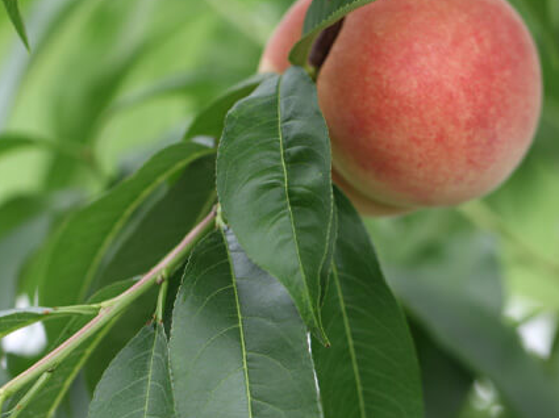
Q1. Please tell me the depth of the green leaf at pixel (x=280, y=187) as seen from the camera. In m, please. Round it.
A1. It's about 0.36 metres away.

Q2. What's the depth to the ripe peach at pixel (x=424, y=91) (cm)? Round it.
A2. The camera is 41 centimetres from the ripe peach at pixel (x=424, y=91).

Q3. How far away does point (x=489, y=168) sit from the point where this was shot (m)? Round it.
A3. It's about 0.43 metres away.

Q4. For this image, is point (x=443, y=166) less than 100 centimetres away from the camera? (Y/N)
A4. Y

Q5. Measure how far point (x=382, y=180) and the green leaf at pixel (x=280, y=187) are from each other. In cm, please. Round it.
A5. Roughly 7 centimetres in a straight line.

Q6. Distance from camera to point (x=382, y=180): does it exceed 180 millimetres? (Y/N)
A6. Y

